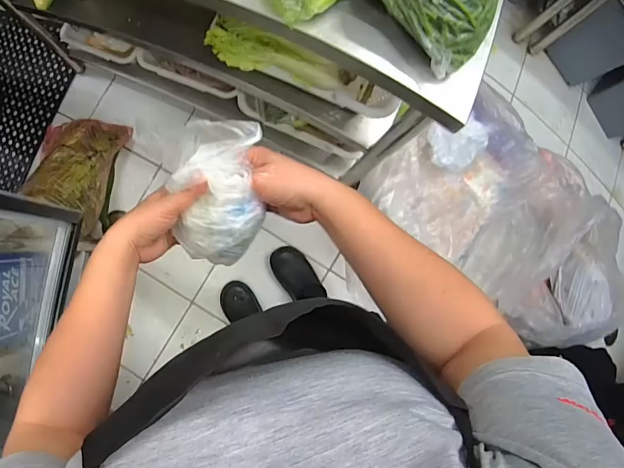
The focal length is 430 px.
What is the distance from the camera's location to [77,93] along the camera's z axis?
123.3 centimetres

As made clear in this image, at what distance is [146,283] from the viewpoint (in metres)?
1.24

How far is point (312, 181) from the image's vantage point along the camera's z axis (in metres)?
0.38

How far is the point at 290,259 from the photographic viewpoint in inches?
49.65

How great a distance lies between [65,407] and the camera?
0.924 feet

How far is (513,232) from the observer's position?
1.21 m

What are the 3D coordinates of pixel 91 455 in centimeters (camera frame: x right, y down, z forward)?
(-11.1, 11.8, 18.3)

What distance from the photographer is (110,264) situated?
360 millimetres

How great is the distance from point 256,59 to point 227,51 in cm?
4.8

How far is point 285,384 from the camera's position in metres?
0.21

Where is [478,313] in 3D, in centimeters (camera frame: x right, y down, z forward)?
(13.7, 5.8, 32.3)

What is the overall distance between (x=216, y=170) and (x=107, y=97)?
1.12 meters

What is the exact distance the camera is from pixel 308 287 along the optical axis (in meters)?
1.25

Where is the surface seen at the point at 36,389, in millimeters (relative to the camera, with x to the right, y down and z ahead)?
(-220, 128, 281)
